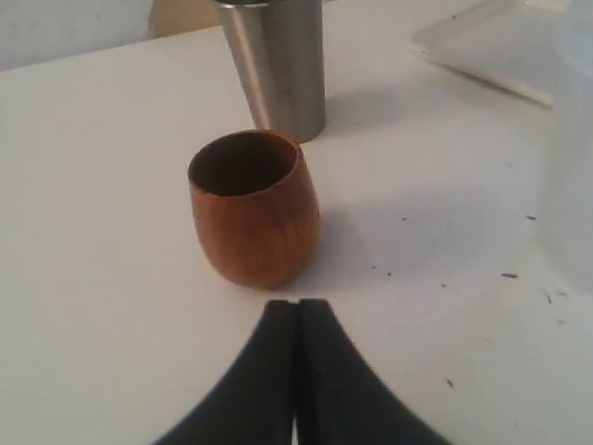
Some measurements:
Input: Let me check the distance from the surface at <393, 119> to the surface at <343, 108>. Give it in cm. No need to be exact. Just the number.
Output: 5
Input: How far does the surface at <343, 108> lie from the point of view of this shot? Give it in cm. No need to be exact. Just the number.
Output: 49
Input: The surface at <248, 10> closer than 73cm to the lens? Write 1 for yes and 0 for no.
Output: 1
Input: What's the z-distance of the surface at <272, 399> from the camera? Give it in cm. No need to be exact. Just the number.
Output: 8
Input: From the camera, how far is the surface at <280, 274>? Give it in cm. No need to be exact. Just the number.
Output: 32
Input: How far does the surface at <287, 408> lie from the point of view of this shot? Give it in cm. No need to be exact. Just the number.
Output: 8
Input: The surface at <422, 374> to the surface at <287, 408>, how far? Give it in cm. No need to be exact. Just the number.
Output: 22
